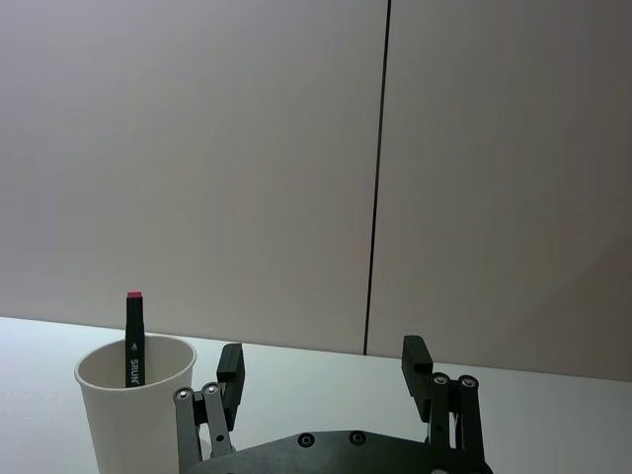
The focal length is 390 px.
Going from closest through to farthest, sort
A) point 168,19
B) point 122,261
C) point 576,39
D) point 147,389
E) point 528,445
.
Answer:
1. point 147,389
2. point 528,445
3. point 576,39
4. point 168,19
5. point 122,261

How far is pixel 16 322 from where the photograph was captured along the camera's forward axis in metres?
0.607

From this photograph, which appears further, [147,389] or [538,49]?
[538,49]

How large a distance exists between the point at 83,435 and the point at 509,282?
521 millimetres

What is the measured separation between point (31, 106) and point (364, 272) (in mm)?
535

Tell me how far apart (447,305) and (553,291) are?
0.135 metres

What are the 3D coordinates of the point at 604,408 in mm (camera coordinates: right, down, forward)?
(346, 204, 459)

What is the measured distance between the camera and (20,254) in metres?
0.606

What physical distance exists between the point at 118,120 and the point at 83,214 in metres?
0.152

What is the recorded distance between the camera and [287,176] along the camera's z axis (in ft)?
1.737

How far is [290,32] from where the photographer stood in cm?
49.6

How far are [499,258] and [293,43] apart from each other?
0.385m

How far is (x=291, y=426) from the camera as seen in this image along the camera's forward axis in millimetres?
410

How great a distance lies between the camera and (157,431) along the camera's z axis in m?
0.291

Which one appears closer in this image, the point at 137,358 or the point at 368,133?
the point at 137,358

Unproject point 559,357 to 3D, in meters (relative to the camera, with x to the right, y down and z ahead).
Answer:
(0.333, 0.164, 0.522)

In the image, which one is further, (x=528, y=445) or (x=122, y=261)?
(x=122, y=261)

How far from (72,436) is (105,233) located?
29.9 cm

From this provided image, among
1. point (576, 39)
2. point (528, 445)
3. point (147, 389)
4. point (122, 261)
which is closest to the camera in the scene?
point (147, 389)

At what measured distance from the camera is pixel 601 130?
1.488 feet

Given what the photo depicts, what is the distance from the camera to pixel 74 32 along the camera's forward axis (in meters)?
0.528

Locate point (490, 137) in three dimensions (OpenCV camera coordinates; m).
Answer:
(0.217, -0.123, 0.477)

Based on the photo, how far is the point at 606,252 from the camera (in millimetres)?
483
